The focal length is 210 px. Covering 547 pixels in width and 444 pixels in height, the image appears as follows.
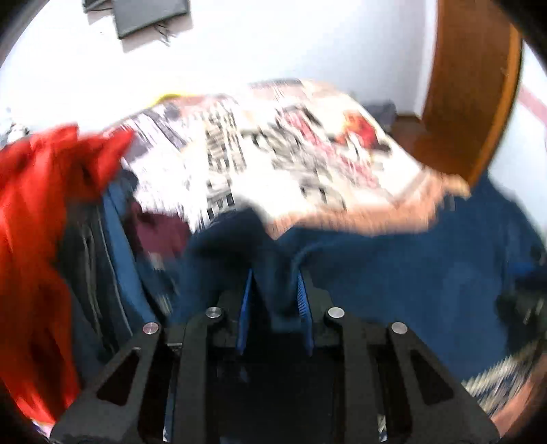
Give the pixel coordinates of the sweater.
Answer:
[393, 273]

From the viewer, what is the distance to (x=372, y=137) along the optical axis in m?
0.429

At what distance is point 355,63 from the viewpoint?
1036 mm

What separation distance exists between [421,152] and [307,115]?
1.332 meters

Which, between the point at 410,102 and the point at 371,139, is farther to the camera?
the point at 410,102

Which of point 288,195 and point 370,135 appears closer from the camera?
point 288,195

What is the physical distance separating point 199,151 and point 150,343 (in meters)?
0.366

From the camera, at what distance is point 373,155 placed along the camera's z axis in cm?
38.7

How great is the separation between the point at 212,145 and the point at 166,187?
11.7cm

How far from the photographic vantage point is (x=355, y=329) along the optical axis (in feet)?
0.213

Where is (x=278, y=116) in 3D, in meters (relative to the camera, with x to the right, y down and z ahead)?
(0.014, -0.228, 0.421)

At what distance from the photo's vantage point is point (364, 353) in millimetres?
53

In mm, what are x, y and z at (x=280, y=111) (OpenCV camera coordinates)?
(19, -246, 428)

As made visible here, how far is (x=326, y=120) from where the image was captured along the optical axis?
44.0 centimetres

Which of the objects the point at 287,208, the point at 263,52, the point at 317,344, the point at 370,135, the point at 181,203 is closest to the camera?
the point at 317,344

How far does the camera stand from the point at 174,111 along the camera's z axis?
426mm

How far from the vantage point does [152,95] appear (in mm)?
860

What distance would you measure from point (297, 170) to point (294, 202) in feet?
0.301
